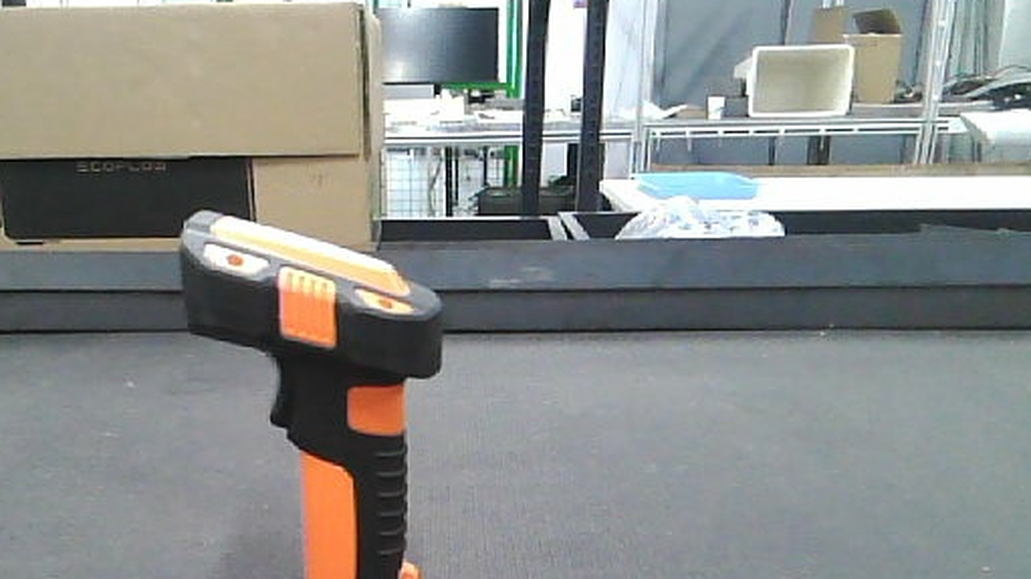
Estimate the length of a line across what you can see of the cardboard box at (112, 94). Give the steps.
Real size ≈ 22.0 cm
Endpoints: (112, 9), (112, 247)
Apparent size = 247 − 9 = 238 px
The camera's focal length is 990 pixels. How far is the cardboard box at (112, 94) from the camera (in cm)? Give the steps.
Depth = focal length × real size / apparent size = 990 × 22.0 / 238 = 91.5 cm
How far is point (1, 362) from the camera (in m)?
0.895
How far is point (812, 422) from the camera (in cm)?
69.9
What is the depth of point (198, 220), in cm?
37.5
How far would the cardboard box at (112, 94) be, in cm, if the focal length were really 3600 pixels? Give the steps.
Depth = focal length × real size / apparent size = 3600 × 22.0 / 238 = 332.8 cm
